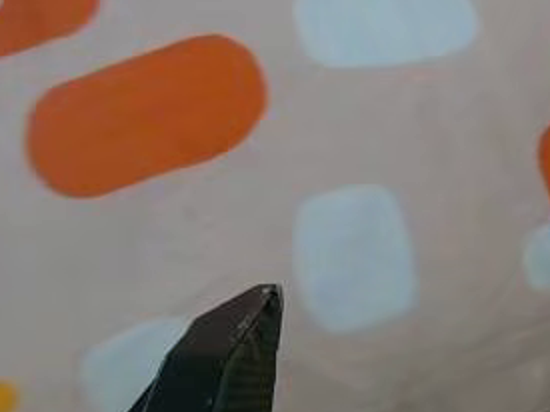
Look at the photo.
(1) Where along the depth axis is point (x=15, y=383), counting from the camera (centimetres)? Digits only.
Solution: 25.1
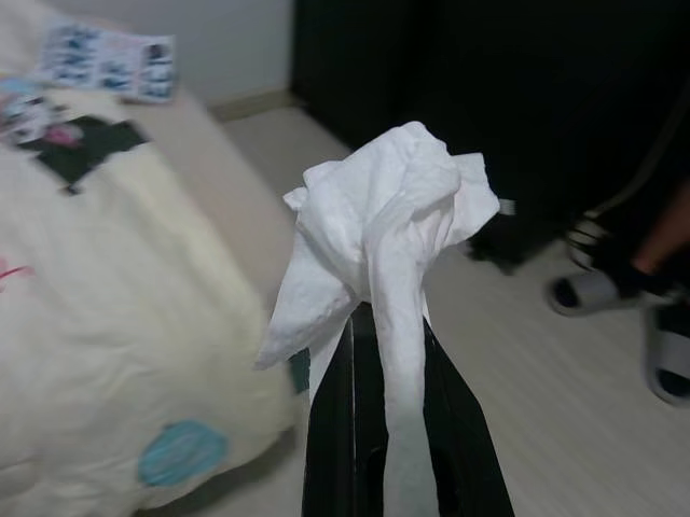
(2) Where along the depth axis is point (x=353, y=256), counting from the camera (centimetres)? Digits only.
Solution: 10.1
